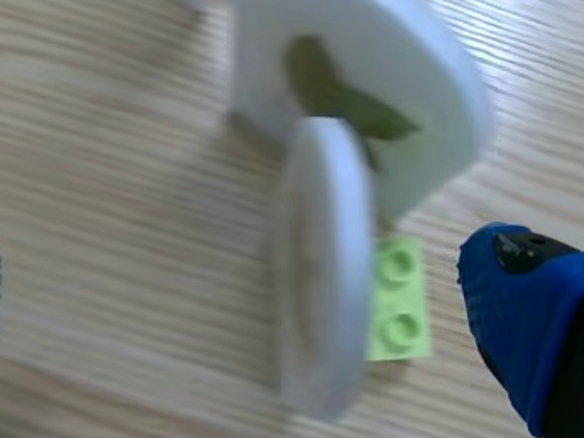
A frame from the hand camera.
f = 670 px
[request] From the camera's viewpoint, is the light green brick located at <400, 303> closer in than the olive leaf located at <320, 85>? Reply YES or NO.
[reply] NO
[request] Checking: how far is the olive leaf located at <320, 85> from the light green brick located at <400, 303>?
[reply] 6.5 centimeters
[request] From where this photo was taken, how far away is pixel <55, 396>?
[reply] 18.3 centimeters
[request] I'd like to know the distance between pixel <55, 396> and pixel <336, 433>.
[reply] 8.0 centimeters
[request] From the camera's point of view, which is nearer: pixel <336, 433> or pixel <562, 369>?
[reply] Pixel <562, 369>
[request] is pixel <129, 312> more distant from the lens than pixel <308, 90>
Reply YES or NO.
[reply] YES
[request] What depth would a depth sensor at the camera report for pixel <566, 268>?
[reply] 9.5 centimeters
